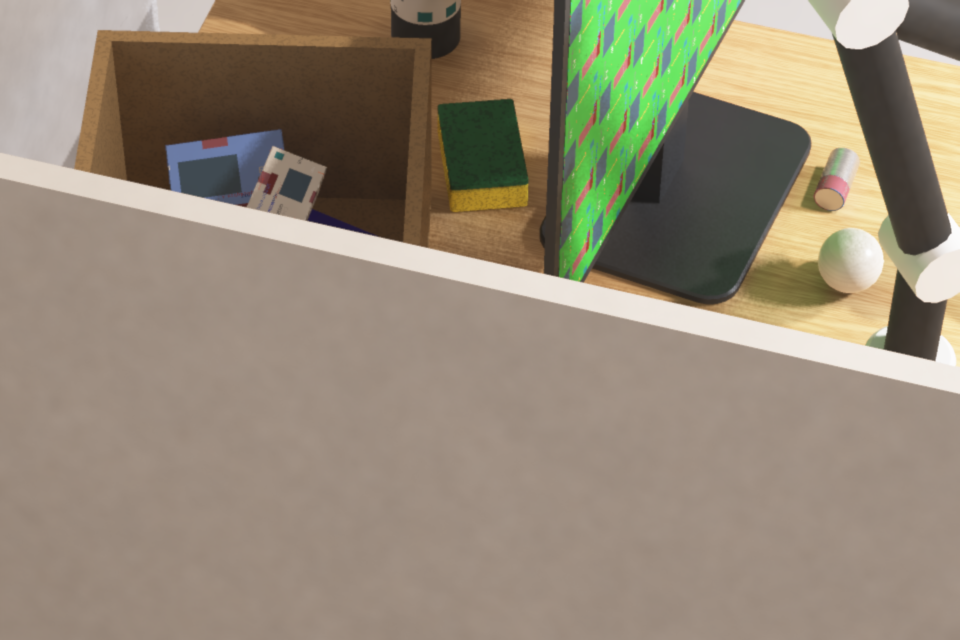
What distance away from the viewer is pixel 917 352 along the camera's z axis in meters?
2.227

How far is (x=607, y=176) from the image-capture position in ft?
7.116

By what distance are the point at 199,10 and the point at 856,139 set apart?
4.867 ft

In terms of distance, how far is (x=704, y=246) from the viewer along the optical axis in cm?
236.7

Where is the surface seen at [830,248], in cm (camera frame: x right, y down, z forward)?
(27.6, -5.6, 232.1)

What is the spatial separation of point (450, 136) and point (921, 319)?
442mm

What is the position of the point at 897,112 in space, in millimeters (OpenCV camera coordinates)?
(285, -141, 2011)

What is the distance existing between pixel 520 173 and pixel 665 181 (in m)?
0.118

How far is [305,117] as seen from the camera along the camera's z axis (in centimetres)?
234.3

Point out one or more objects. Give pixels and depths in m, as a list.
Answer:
- monitor [662, 140]: 2.299 m
- battery [836, 179]: 2.398 m

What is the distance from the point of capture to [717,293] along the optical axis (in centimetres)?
233.3

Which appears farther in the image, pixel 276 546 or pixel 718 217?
pixel 718 217

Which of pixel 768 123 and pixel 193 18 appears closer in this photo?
pixel 768 123

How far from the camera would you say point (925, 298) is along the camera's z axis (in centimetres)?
216.4

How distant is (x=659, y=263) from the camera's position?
2354 mm

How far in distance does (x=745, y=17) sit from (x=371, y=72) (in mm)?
1535

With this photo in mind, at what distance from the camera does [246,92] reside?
232.4 centimetres
